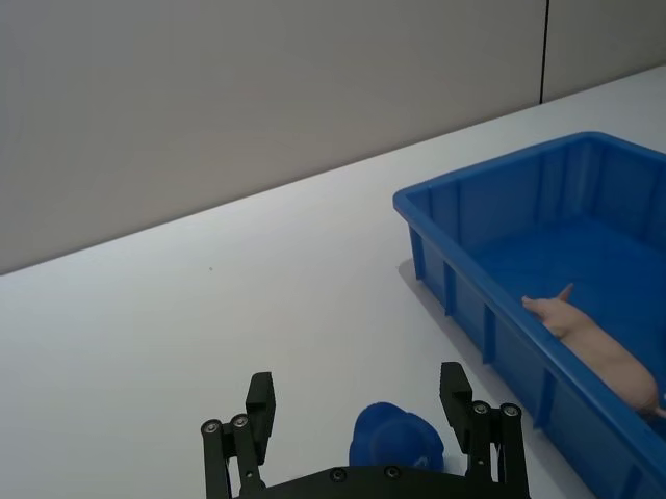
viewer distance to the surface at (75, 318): 363 mm
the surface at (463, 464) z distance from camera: 209 mm
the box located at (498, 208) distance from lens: 321 mm
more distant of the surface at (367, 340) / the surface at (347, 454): the surface at (367, 340)
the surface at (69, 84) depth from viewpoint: 404 mm
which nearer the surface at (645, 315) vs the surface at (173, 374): the surface at (645, 315)
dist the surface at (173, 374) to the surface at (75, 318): 140 mm
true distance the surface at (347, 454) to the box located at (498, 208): 212 mm
